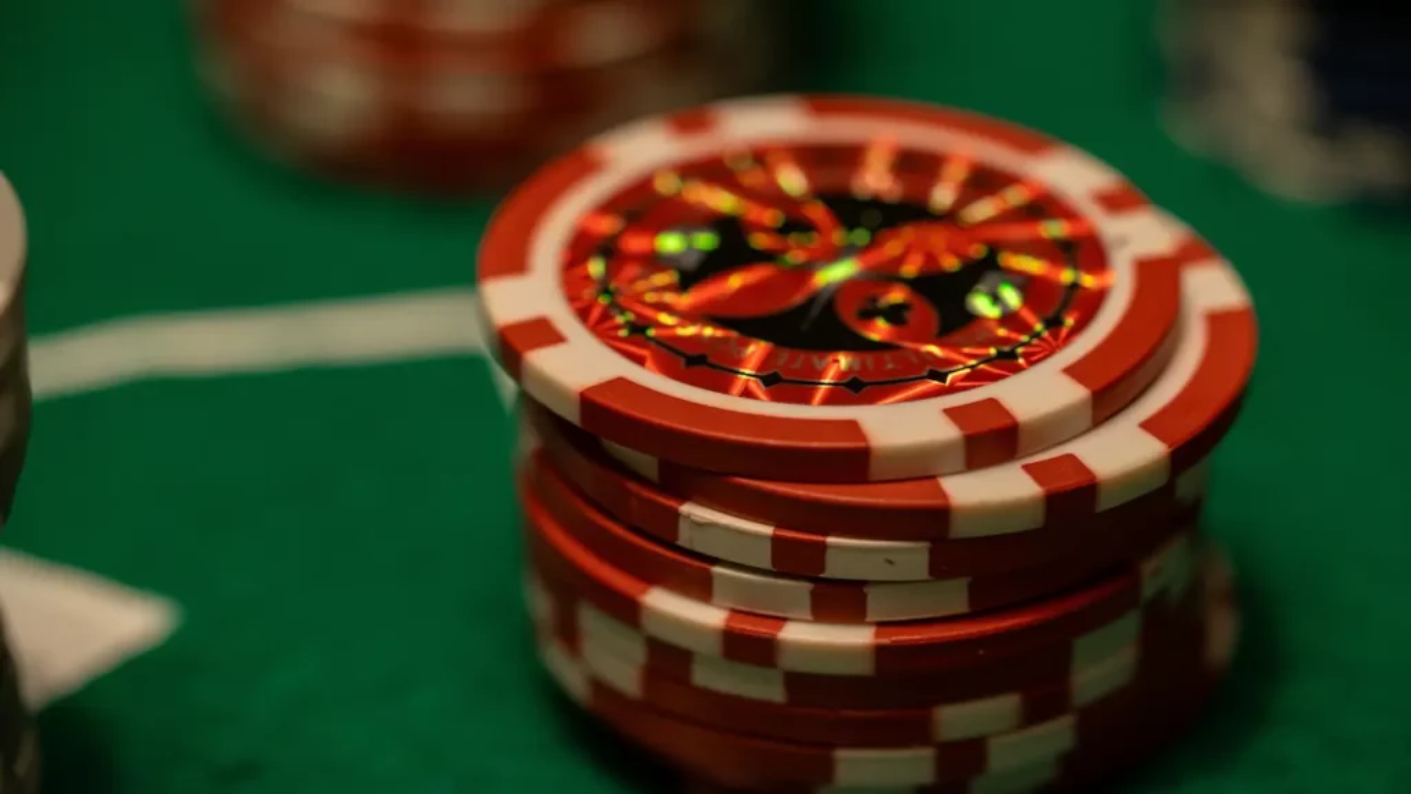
What distance is the red poker chip at pixel (828, 288) from the camera at?
(1) 5.1 cm (2) 14.0 cm (3) 8.5 cm (4) 3.1 cm
(2)
does the spot at (708, 466) sit closer to the lens than the spot at (1327, 648) does
(1) Yes (2) No
(1)
Determine whether the spot at (233, 516) or the spot at (1159, 585) is closer to the camera.
(1) the spot at (233, 516) (2) the spot at (1159, 585)
(2)
Report the point-to-point distance between the red poker chip at pixel (828, 288) and the spot at (1159, 585).
(1) 19.2 cm (2) 9.7 cm (3) 2.5 cm (4) 4.9 cm
(3)
